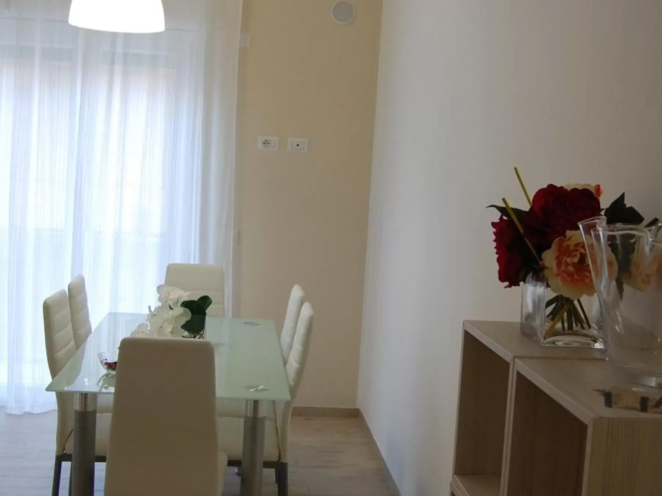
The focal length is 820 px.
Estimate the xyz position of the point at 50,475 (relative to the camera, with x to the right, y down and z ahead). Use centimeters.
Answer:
(-135, 109, 395)

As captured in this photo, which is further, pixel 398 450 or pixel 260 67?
pixel 260 67

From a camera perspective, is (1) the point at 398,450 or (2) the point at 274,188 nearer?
(1) the point at 398,450

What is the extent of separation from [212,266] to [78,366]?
1.47m

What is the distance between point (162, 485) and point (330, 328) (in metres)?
2.53

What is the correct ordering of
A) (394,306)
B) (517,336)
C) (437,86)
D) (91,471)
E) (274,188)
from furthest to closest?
(274,188), (394,306), (437,86), (91,471), (517,336)

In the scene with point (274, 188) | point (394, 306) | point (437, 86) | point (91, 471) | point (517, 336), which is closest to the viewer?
point (517, 336)

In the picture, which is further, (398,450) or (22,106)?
(22,106)

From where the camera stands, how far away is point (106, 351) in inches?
127

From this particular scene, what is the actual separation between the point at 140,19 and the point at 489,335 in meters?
2.11

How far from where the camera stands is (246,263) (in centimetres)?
502

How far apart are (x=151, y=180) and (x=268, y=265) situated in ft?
2.87

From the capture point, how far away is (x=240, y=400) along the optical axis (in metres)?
2.90

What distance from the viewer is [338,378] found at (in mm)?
5179

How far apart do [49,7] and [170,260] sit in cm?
163

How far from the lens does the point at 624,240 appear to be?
4.14 feet

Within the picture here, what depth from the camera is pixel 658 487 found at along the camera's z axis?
114 cm

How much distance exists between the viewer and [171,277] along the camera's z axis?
436 cm

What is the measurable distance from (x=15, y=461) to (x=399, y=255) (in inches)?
86.1

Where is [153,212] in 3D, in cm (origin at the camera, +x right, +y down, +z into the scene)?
(-106, -21, 485)

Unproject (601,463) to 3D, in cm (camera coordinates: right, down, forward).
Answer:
(37, 29, 112)

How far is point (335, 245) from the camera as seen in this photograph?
5.07 meters

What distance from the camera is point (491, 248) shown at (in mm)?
2647
